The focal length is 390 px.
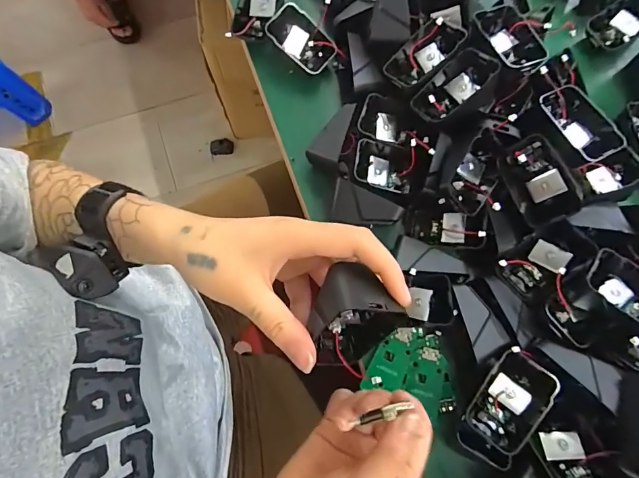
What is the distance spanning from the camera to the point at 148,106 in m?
1.22

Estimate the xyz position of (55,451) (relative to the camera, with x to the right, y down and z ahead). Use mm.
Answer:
(-141, 114, 207)

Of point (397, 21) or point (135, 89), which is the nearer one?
point (397, 21)

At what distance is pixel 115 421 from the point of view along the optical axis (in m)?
0.25

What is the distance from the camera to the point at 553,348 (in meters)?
0.30

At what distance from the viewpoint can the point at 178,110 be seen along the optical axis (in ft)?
3.99

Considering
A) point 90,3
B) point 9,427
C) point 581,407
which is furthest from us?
point 90,3

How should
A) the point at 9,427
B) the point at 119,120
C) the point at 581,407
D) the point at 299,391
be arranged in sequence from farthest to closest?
the point at 119,120
the point at 299,391
the point at 581,407
the point at 9,427

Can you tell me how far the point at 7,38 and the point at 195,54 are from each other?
63.4cm

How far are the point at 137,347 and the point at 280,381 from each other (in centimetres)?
22.4

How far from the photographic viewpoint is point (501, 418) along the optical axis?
30.6cm

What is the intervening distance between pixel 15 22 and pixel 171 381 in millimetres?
1509

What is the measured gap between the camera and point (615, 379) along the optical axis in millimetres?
292

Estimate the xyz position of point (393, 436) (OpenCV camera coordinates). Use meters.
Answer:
(0.044, 0.118, 0.234)

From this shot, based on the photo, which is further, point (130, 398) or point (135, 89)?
point (135, 89)

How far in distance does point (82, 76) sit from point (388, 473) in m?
1.48

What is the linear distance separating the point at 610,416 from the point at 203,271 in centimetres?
30.9

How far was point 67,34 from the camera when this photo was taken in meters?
1.29

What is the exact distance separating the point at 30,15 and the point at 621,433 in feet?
5.87

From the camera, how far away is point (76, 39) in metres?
1.29

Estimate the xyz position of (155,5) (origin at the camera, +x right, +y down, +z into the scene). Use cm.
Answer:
(-53.2, -75.8, 125.9)

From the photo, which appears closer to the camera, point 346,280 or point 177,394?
point 346,280

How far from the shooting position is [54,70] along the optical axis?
126.1 cm
